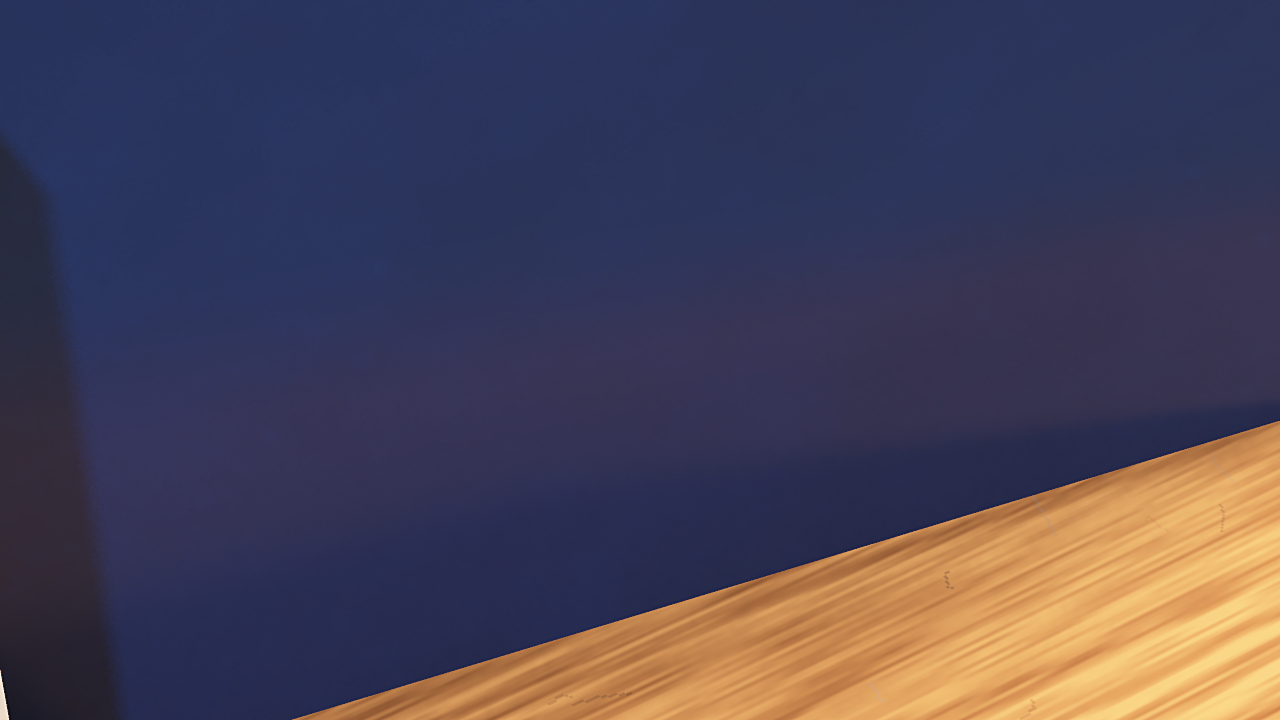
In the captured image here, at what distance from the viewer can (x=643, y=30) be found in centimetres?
52.6

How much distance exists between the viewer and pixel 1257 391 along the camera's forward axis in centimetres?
67.3

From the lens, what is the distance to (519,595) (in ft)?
2.02

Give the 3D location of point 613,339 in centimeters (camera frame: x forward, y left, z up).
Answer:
(57.5, 0.5, 0.4)

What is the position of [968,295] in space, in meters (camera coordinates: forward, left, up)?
(0.610, -0.067, 0.013)

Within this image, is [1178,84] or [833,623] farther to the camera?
[833,623]

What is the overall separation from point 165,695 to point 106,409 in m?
0.08

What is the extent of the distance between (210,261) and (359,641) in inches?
4.46

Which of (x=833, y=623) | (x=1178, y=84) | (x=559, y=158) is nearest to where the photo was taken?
(x=559, y=158)

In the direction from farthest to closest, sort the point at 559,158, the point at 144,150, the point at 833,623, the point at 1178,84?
the point at 833,623
the point at 1178,84
the point at 559,158
the point at 144,150

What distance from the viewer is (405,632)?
1.993 feet

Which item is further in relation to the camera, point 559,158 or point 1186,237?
point 1186,237

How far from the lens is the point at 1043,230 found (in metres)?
0.61

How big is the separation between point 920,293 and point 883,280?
0.01m

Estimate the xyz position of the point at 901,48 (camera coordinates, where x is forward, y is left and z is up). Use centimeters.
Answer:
(55.5, -4.9, 5.8)

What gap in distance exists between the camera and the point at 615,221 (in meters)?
0.55

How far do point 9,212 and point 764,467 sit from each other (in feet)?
0.61

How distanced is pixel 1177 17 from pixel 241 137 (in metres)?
0.19

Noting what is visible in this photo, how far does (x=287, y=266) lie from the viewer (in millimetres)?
528

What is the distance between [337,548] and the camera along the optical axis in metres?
0.58

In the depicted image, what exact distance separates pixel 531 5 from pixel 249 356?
84 millimetres

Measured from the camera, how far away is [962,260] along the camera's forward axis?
602mm

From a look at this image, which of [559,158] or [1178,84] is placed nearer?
[559,158]
